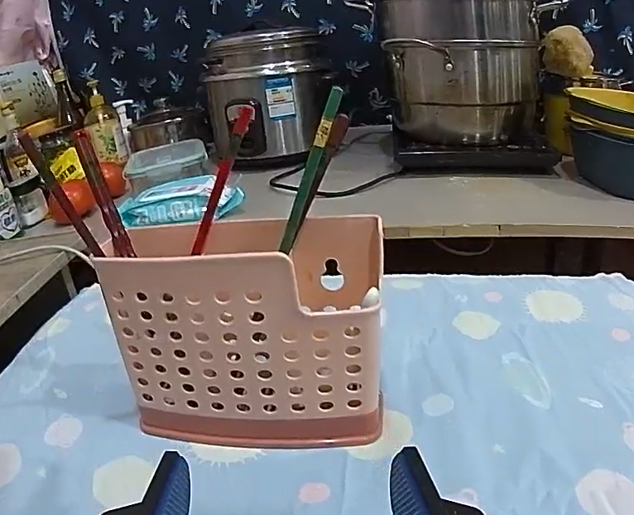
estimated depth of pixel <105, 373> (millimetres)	433
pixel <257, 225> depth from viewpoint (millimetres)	353
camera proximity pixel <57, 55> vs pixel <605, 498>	pixel <605, 498>
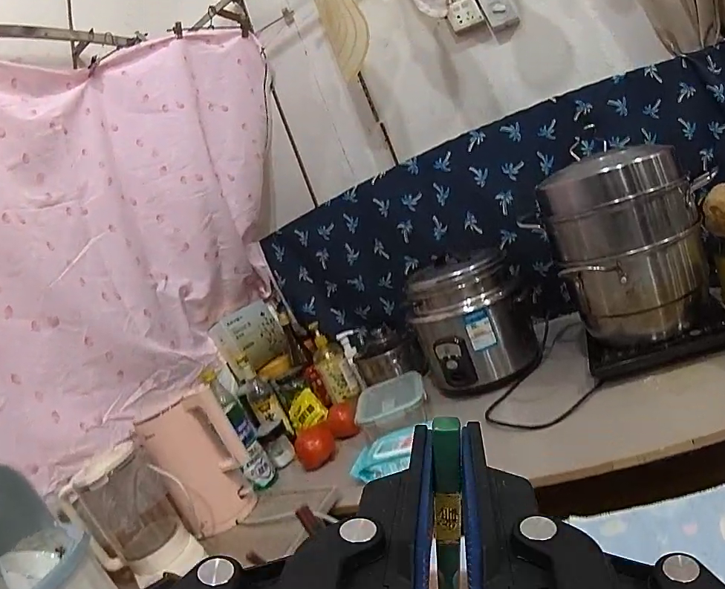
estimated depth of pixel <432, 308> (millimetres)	911
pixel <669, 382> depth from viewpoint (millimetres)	608
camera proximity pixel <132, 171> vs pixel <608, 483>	pixel <608, 483>
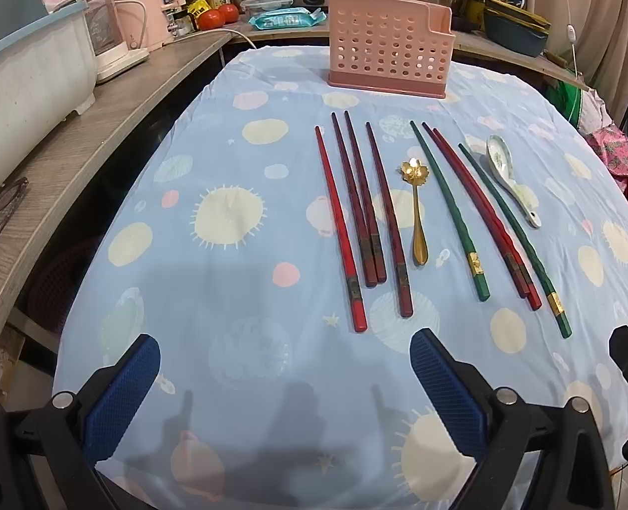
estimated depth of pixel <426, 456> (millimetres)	142
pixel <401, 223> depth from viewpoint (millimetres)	247
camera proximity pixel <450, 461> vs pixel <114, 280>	pixel <450, 461>
